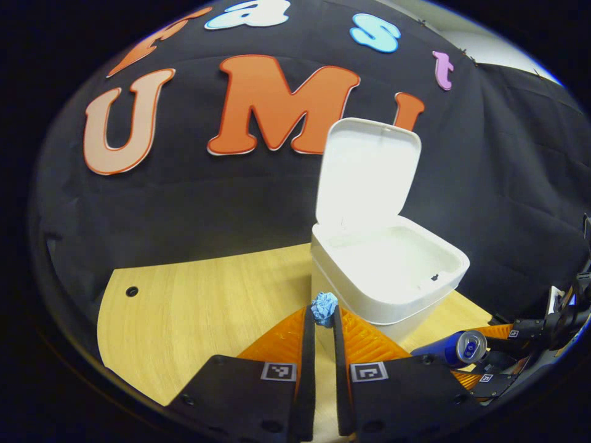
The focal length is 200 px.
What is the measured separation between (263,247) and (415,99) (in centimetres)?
91.9

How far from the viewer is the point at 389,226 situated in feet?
1.195

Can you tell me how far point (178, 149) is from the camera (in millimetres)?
400

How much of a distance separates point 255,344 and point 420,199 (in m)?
1.014

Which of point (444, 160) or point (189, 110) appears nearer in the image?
point (189, 110)

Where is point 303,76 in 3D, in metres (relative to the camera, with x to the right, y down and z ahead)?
(0.002, -0.446, 0.397)

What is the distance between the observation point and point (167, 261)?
1.841 feet

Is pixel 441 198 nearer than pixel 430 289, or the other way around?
pixel 430 289

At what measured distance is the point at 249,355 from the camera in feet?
0.246

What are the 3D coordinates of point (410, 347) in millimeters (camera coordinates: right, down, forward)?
(256, 339, 309)

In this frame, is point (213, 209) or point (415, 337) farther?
point (213, 209)

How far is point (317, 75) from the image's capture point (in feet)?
1.331

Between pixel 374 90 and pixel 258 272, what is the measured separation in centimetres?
80.3

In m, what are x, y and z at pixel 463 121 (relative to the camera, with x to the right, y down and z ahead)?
(0.741, -0.540, 0.539)

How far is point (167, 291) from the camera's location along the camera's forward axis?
47.4 centimetres

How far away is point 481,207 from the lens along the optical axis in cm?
55.8

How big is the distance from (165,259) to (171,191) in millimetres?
275

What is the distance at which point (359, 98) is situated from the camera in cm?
49.7

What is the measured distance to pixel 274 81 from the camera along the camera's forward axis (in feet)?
1.259

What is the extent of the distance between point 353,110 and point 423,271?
55.9 centimetres

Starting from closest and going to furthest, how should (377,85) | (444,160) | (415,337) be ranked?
(415,337) → (377,85) → (444,160)

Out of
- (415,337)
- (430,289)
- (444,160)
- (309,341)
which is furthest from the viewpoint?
(444,160)

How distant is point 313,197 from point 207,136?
0.401m
